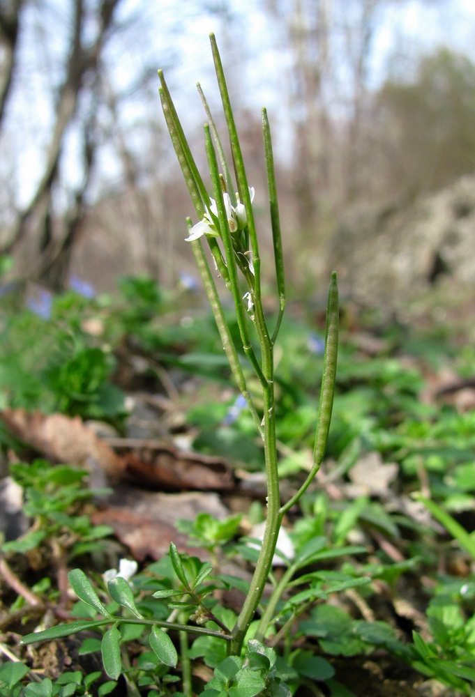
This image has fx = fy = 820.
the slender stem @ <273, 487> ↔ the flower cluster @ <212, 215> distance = 31 millimetres.
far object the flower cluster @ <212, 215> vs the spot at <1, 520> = The spot at <1, 520>.
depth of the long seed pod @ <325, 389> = 89 millimetres.
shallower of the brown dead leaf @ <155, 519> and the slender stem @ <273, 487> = The slender stem.
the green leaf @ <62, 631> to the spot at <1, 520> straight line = 58 millimetres.
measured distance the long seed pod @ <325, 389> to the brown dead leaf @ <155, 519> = 61 millimetres.
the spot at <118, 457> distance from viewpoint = 154 millimetres.
